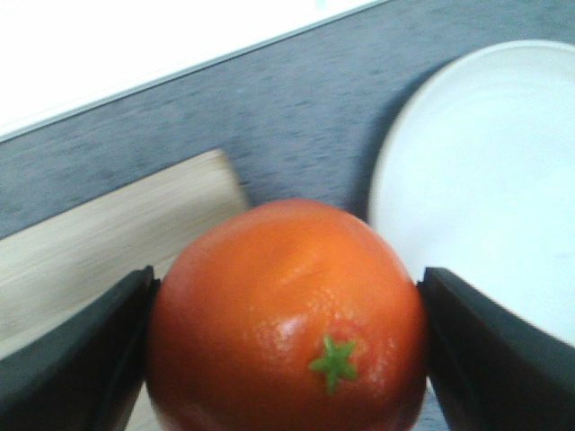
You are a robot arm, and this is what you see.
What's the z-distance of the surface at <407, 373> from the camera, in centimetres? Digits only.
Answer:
8.9
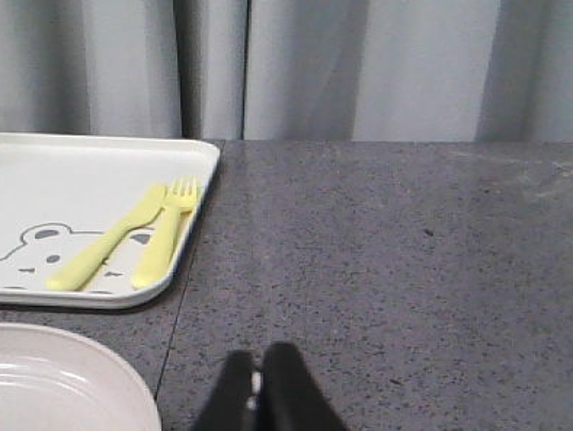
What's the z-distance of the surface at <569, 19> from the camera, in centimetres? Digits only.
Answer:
67.9
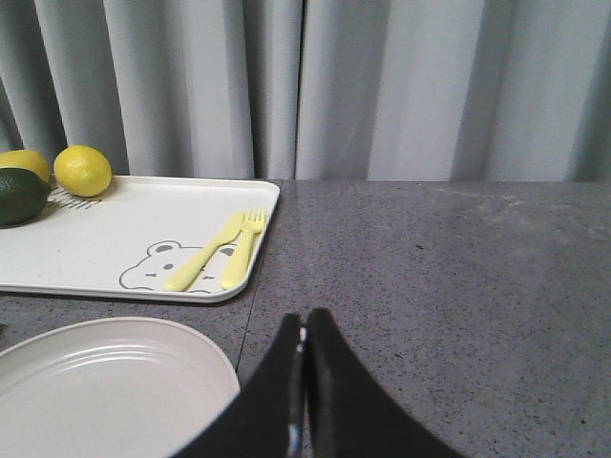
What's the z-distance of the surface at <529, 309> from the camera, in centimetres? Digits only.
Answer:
41.9
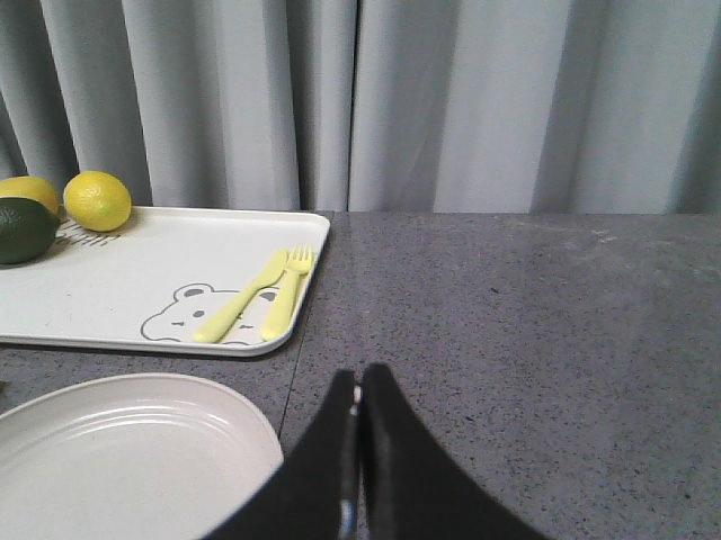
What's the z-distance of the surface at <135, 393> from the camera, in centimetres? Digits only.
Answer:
36.6
